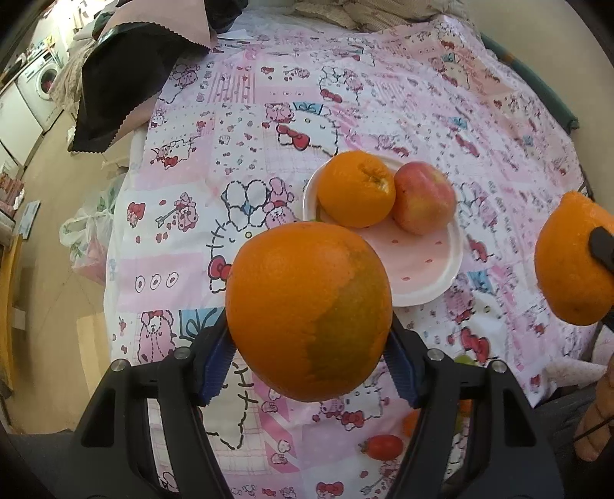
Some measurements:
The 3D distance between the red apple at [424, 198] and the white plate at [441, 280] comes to 91 mm.
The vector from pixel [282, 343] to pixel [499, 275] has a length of 341 mm.
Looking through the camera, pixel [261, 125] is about 306 mm away.
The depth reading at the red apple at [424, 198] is 217 mm.
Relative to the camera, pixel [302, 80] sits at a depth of 374 mm.
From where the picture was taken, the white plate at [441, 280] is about 227 mm away.
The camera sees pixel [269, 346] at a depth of 76 mm.
